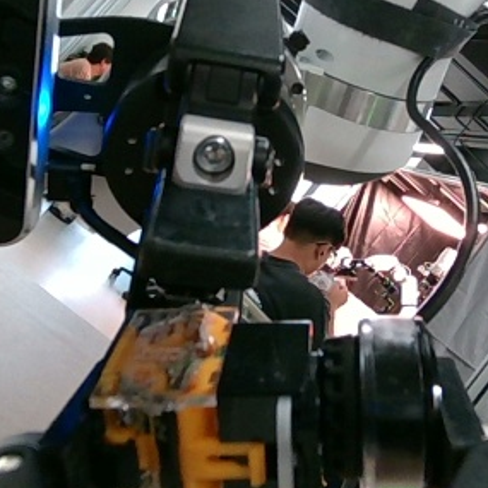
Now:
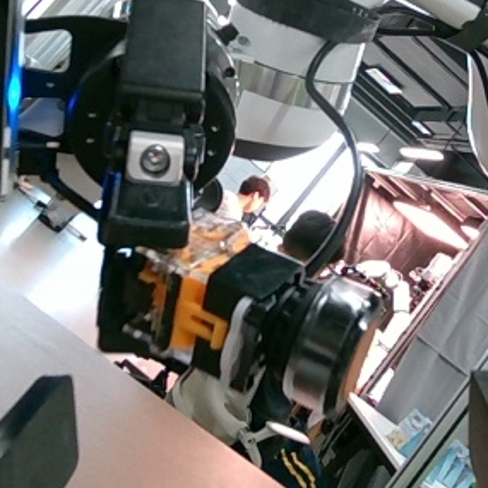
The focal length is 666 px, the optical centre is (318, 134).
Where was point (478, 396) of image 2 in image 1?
on the gripper
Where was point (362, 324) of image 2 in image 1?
moved
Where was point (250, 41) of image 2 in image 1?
moved
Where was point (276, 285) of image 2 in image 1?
moved
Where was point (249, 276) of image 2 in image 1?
moved
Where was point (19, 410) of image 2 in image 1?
on the gripper
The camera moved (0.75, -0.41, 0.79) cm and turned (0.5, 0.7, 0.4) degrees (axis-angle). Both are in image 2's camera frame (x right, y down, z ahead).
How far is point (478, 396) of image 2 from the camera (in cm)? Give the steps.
Same point in image 1: it moves with the camera, so can't triangulate
Depth by eye ≈ 14.1 cm
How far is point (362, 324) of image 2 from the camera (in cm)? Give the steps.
Same point in image 1: it moved, so can't triangulate
Depth by eye ≈ 26.9 cm
